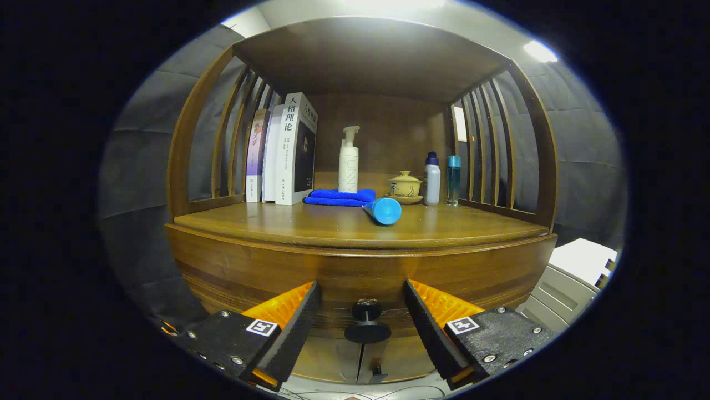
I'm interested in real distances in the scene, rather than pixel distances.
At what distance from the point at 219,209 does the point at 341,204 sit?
0.226 metres

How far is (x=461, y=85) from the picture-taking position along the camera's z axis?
308 mm

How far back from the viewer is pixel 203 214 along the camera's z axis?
0.198 metres

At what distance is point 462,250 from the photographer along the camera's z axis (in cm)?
14.5

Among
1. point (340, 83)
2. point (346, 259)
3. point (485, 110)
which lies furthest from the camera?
point (340, 83)

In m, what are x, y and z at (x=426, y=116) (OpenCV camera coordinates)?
(0.202, -0.316, 0.461)

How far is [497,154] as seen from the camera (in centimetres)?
27.9

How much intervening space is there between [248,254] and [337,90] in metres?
0.525

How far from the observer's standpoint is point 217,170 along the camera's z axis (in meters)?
0.236

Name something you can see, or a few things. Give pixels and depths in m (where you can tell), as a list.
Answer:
- dark round drawer knob (366, 324)
- countertop (310, 222): 0.209 m
- white pump bottle (348, 161): 0.382 m
- teal bottle (454, 179): 0.412 m
- folded blue cloth (339, 196): 0.351 m
- blue tube (384, 210): 0.206 m

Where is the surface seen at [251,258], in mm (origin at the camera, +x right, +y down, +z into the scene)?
(-98, 53, 139)

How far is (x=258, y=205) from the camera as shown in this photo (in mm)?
305

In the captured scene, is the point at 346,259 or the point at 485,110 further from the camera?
the point at 485,110

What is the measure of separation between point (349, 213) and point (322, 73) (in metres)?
0.398

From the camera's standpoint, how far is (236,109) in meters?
0.242

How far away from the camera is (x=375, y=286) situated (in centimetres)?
14.1

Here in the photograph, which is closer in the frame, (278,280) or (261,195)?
(278,280)

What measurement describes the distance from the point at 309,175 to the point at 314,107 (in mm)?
247
